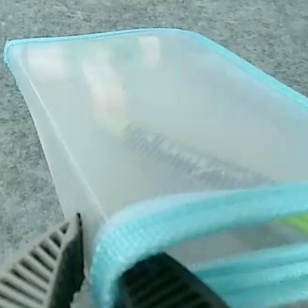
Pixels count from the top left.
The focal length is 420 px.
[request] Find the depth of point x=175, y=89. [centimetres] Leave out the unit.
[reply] 23.6
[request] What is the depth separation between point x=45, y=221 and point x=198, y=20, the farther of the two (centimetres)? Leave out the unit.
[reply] 10.9
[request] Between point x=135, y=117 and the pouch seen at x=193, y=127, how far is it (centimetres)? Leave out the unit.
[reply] 2.9
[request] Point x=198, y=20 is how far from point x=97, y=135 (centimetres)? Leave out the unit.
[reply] 16.8
